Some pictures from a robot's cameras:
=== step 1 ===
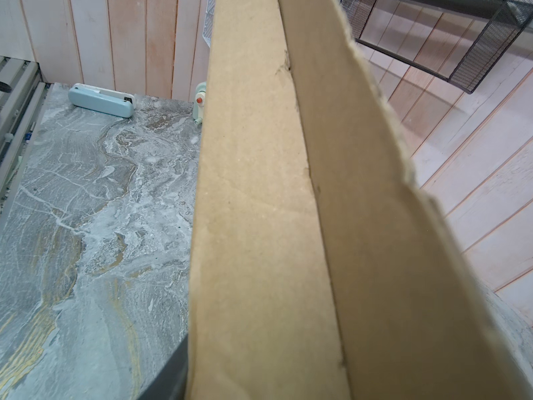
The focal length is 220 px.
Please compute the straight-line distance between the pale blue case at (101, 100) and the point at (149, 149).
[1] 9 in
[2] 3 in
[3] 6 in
3
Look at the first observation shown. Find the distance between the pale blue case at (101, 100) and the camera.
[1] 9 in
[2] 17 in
2
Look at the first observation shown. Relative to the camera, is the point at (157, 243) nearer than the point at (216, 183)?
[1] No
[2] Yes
1
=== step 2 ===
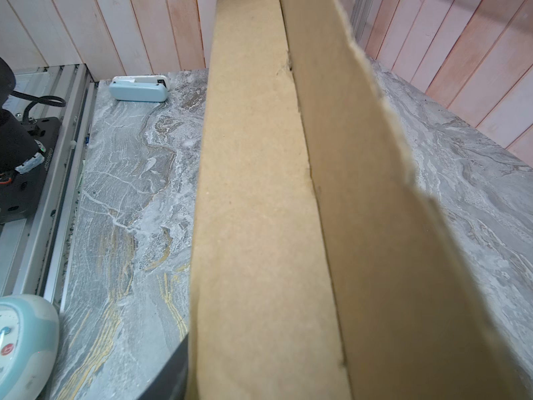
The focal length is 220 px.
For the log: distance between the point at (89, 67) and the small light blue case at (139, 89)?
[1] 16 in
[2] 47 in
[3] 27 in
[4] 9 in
4
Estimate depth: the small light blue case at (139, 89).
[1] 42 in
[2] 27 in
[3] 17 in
3
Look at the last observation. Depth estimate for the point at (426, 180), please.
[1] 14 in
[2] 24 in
1
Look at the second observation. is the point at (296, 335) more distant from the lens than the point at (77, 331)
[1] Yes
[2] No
2
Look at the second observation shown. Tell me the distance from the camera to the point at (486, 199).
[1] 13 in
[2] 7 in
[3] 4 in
1
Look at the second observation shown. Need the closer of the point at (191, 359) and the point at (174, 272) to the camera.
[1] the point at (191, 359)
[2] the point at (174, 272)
1
